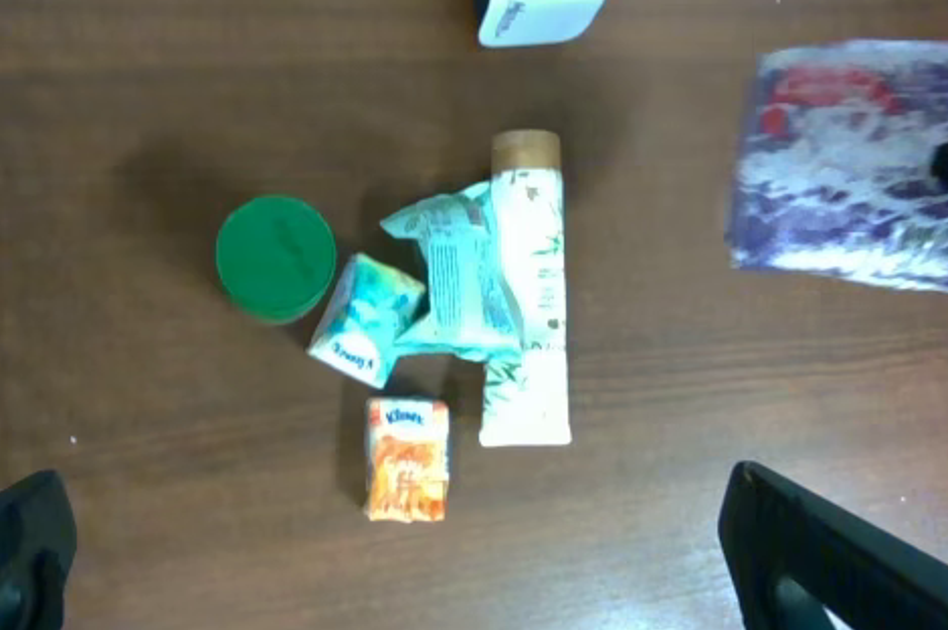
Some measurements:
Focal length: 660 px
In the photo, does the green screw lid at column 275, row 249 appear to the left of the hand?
yes
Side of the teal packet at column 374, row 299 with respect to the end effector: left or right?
left
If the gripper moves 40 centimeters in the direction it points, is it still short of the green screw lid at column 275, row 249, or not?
no
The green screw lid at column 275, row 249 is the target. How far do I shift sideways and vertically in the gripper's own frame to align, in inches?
2.8 left, then 3.0 down
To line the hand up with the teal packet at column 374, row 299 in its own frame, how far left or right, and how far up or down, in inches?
0.7 left, then 5.0 down
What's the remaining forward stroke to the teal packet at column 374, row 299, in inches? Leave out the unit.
11.7
